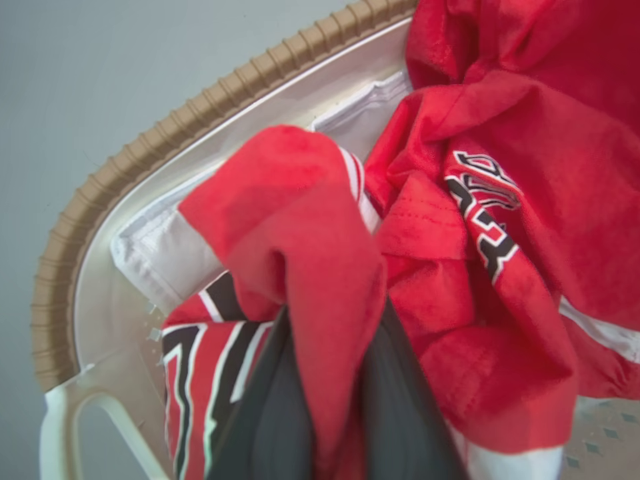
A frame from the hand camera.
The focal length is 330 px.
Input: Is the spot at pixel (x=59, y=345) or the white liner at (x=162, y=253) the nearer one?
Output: In this photo, of the spot at pixel (x=59, y=345) and the white liner at (x=162, y=253), the one closer to the camera is the spot at pixel (x=59, y=345).
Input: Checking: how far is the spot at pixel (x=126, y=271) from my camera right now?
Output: From where the picture was taken, the spot at pixel (x=126, y=271) is about 14 cm away.
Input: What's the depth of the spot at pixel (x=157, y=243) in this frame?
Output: The distance from the camera to the spot at pixel (x=157, y=243) comes out to 14 cm.
